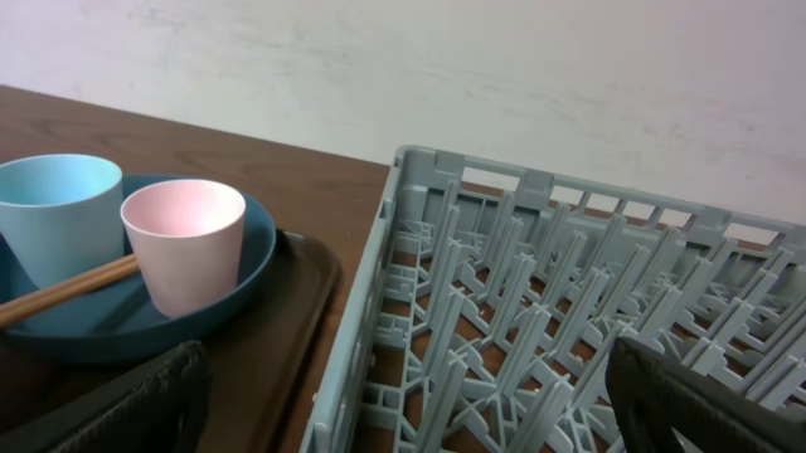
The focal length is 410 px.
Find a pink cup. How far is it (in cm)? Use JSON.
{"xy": [183, 213], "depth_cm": 30.3}
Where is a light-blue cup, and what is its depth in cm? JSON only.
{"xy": [59, 188], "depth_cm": 29.5}
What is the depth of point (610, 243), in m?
0.393
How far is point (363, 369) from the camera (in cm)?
24.4
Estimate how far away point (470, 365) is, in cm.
28.8
